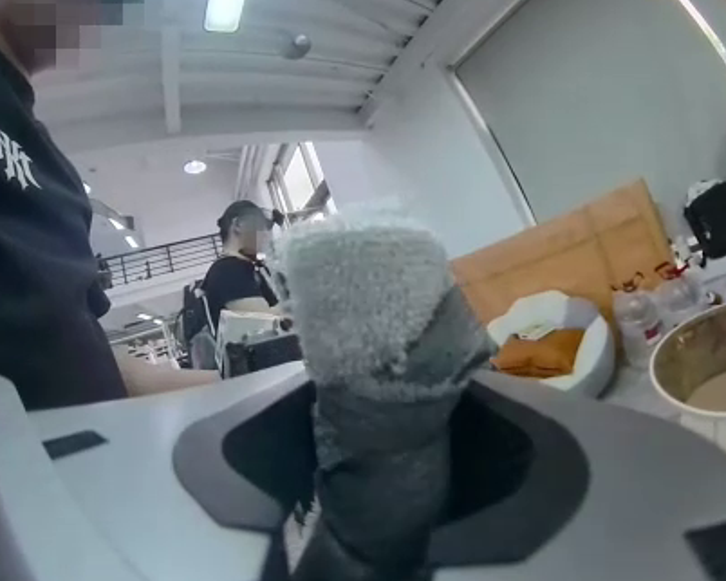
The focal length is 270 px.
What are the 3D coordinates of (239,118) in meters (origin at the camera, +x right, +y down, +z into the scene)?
(-1.129, -1.465, 2.007)

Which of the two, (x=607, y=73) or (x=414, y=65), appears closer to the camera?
(x=607, y=73)

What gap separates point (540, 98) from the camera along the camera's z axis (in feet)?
4.819

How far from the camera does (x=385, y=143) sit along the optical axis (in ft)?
8.794

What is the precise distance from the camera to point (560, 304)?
1648 mm

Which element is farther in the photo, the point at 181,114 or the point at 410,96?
the point at 410,96

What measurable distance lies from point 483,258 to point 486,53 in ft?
5.885

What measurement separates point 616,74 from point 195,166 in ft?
25.667

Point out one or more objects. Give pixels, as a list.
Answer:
- cloth [369, 311]

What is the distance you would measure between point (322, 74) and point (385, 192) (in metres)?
1.419

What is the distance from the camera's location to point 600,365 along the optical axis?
1.195m

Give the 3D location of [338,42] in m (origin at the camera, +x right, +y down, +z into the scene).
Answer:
(-0.232, -1.949, 1.629)

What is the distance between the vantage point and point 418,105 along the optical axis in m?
2.181

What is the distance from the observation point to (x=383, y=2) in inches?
52.47

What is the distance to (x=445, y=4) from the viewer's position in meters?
1.383

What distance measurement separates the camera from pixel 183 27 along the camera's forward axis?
105.4cm

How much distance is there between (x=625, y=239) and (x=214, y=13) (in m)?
2.659
